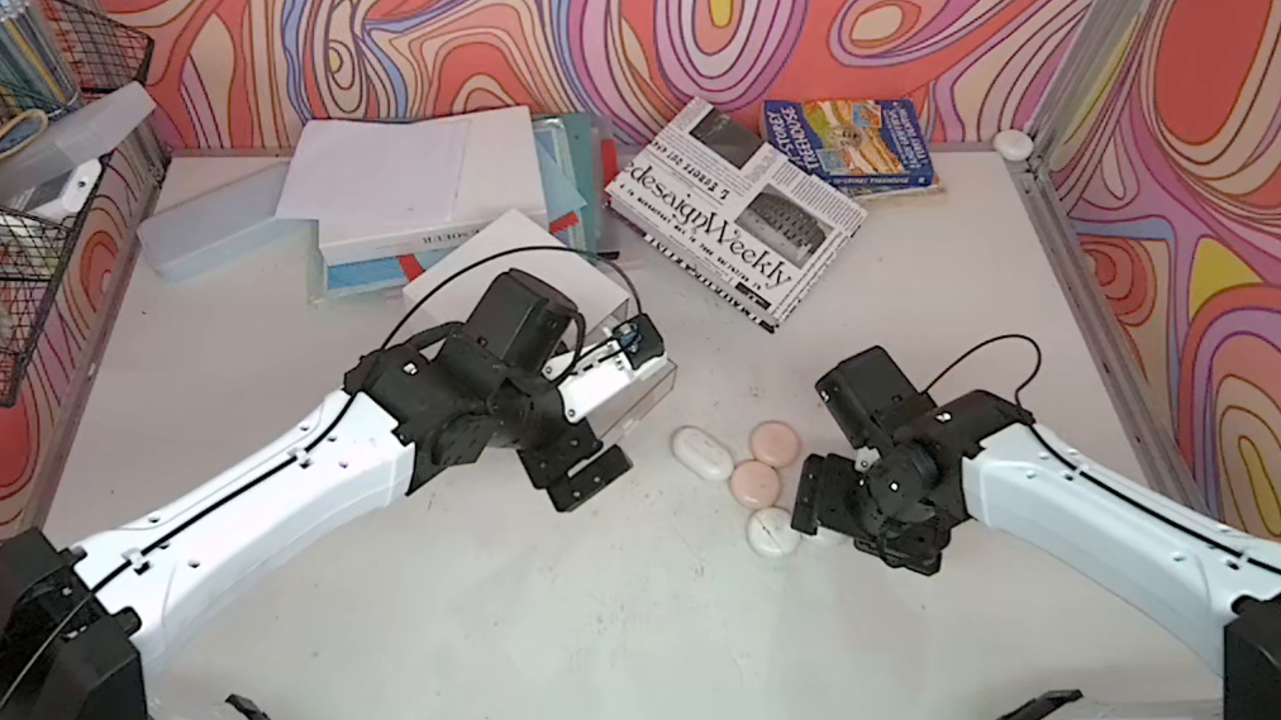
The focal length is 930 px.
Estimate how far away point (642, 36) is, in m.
1.139
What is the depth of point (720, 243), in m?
1.054
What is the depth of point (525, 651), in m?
0.842
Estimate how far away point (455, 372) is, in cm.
62.2
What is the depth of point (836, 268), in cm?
109.2
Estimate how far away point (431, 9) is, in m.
1.113
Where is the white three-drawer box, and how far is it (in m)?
(598, 300), 0.921 m
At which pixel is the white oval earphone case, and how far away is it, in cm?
(701, 452), 93.4 cm
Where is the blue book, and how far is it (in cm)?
(867, 144), 116.6 cm
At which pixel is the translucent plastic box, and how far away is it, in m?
(212, 217), 1.166 m
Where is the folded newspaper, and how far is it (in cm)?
(748, 227), 106.8 cm
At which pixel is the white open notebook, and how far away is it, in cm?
(374, 186), 110.8 cm
